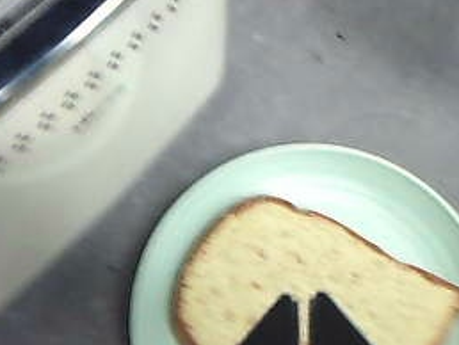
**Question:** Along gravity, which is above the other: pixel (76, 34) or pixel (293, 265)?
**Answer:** Pixel (76, 34)

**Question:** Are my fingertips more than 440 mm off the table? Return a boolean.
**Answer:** False

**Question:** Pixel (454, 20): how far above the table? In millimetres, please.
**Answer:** 0 mm

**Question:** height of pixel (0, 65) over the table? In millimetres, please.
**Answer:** 184 mm

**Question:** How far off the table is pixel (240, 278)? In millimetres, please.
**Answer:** 19 mm

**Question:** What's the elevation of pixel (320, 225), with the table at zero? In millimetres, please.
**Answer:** 19 mm

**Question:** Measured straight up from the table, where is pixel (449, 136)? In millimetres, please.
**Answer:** 0 mm

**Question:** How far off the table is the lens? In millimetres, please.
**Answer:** 455 mm

